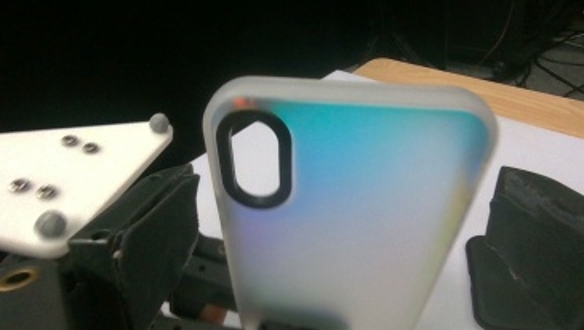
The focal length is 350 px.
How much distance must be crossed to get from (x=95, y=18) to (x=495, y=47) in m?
1.394

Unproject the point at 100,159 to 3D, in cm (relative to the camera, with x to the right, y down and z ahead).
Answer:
(-6.3, -0.2, 11.7)

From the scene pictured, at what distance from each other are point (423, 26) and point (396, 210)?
1502mm

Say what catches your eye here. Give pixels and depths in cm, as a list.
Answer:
- case (352, 213): 10.3 cm

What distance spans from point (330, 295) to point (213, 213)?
11.33 inches

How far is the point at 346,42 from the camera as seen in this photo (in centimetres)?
151.4

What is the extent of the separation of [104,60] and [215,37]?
32.6 centimetres

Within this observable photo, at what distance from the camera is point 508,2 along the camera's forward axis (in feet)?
4.074

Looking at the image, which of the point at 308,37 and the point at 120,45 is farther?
the point at 308,37

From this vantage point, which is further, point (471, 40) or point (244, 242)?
point (471, 40)

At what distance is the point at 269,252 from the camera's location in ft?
0.393

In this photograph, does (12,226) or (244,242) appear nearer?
(12,226)

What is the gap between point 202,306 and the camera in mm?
166

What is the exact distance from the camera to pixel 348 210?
103 millimetres

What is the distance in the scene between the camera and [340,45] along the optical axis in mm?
1497

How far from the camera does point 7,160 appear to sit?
0.365 ft

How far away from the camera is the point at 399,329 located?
0.135 meters

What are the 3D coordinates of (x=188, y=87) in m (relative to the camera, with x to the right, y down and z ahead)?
(-0.300, -0.225, 1.019)
